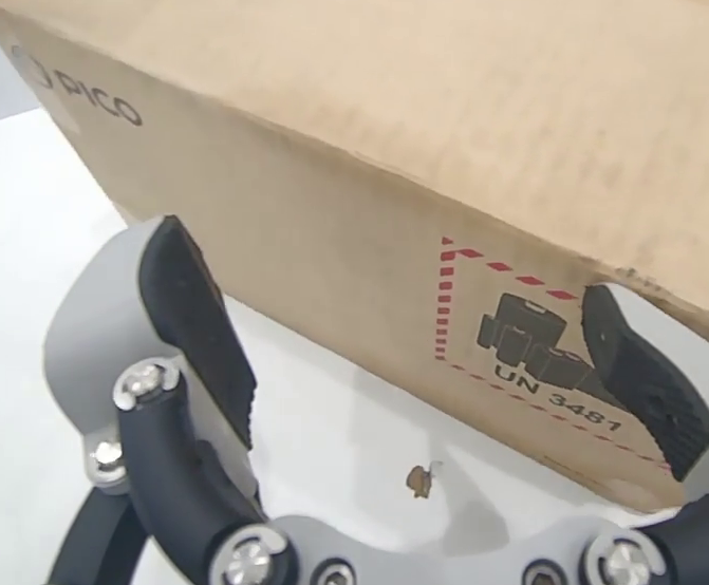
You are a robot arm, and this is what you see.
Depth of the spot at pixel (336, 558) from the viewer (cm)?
6.8 centimeters
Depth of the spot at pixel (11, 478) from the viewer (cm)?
26.0 centimeters
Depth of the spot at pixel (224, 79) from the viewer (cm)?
14.2 centimeters
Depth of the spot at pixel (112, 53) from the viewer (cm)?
14.9 centimeters
